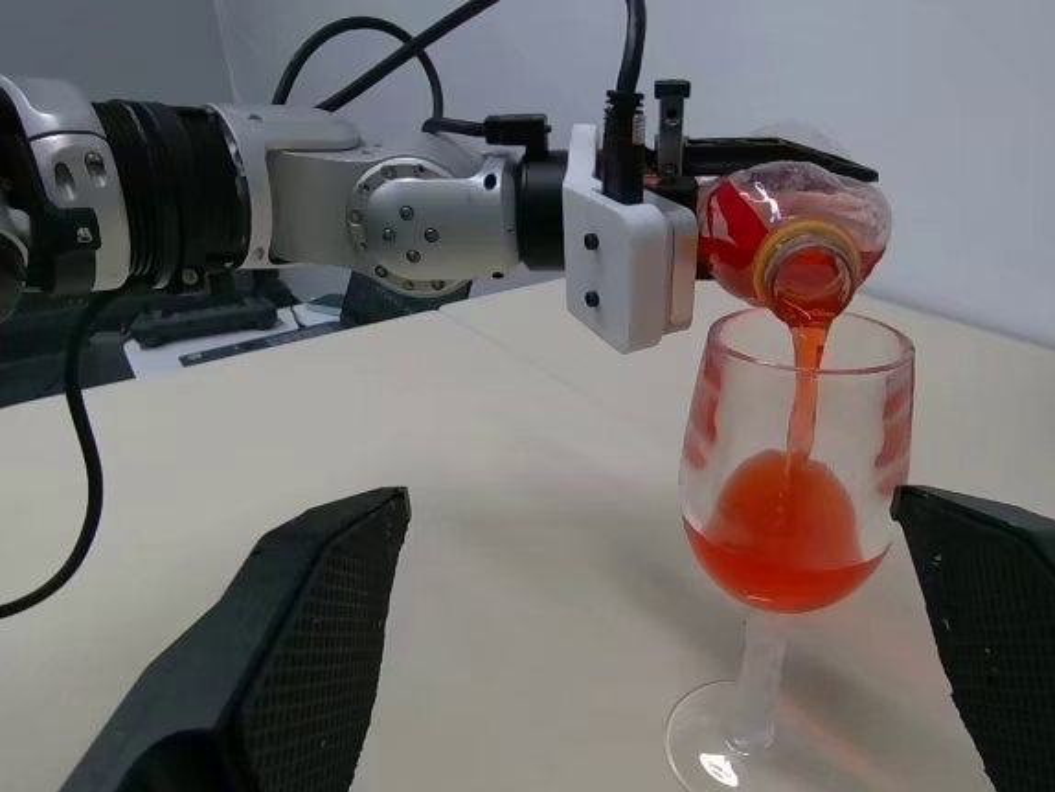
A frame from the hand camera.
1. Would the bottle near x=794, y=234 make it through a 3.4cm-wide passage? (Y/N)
N
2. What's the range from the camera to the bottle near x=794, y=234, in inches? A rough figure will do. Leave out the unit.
8
